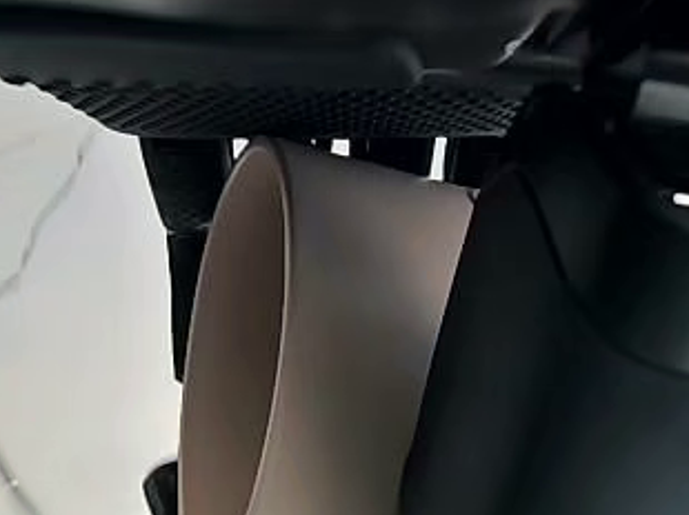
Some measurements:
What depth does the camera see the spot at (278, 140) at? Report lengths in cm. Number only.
10.7

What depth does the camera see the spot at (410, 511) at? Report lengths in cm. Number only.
8.5

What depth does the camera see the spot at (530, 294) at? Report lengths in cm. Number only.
6.4

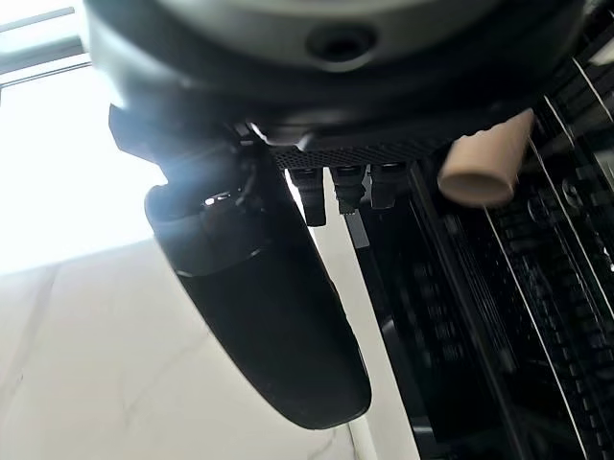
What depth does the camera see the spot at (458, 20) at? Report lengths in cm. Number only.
3.9

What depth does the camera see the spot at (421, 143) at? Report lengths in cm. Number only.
6.5

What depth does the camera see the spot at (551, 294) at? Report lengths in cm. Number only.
35.5

